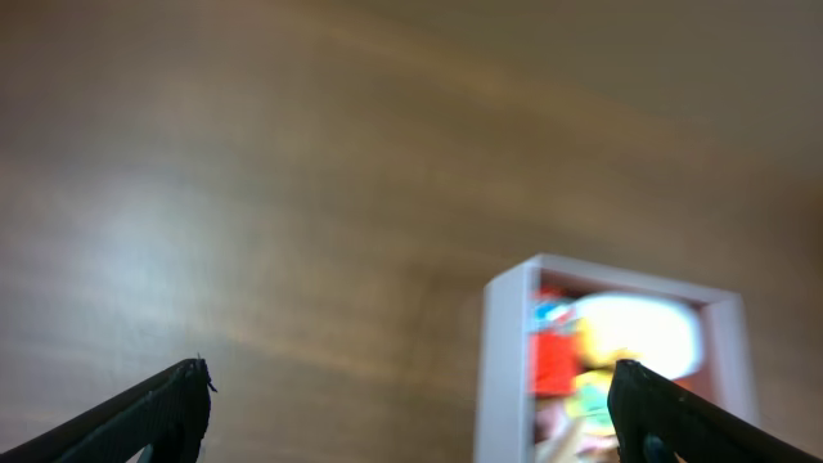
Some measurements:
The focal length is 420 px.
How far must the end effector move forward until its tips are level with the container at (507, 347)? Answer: Around 201 millimetres to go.
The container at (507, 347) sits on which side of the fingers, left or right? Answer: Right, as far as I can tell.
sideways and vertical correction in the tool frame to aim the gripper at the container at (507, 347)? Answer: The gripper should go 80 millimetres to the right and 168 millimetres down.
